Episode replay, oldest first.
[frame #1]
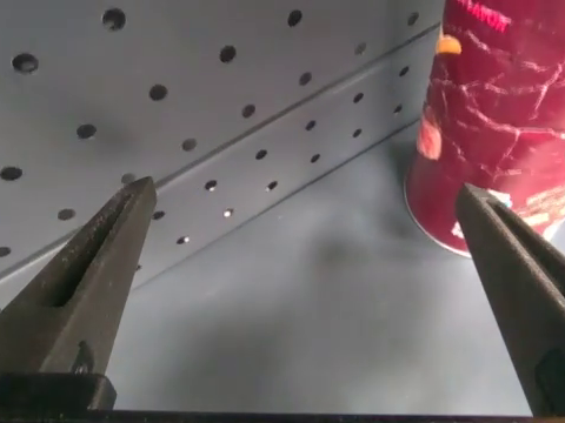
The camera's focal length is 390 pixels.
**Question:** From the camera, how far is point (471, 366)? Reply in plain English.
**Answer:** Around 14.6 centimeters.

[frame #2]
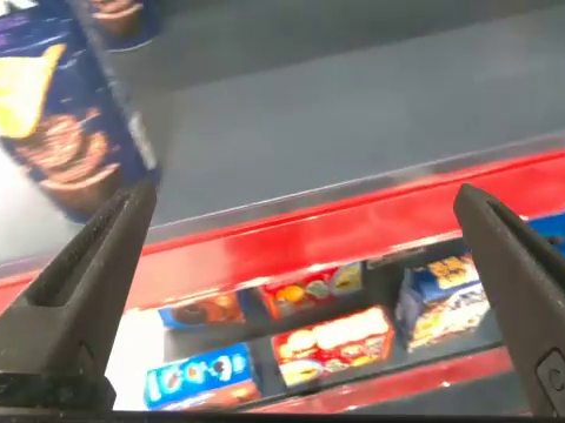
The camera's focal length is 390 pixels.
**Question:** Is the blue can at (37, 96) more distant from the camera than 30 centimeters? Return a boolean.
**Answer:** False

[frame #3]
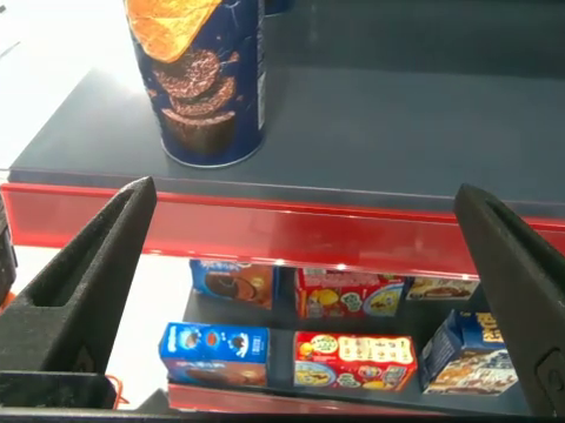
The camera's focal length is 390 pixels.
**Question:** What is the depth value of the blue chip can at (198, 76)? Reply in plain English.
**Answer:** That's 18.3 centimeters.

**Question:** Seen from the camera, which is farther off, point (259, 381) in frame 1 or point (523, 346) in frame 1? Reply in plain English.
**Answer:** I'd go with point (259, 381) in frame 1.

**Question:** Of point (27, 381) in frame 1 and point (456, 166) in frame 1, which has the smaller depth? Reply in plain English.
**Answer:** Point (27, 381) in frame 1.

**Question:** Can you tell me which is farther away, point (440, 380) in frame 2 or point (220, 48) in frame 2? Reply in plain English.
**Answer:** Point (440, 380) in frame 2.

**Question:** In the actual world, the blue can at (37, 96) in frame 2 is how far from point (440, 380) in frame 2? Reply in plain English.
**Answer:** 54.8 centimeters

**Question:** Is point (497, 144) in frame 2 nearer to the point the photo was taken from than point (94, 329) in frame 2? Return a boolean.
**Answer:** False

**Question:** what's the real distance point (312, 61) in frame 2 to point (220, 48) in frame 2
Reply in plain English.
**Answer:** Roughly 8.2 centimeters in a straight line.

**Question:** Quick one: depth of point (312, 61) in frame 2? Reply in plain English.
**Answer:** Roughly 29.4 centimeters from the viewpoint.

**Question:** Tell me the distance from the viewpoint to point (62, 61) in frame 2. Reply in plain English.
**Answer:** Estimated at 15.3 centimeters.

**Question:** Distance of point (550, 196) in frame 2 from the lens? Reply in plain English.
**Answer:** Its depth is about 22.9 centimeters.

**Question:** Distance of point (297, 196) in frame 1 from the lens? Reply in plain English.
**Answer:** I'd estimate 19.1 centimeters.

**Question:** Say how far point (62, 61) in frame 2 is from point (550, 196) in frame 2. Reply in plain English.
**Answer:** They're about 26.4 centimeters apart.

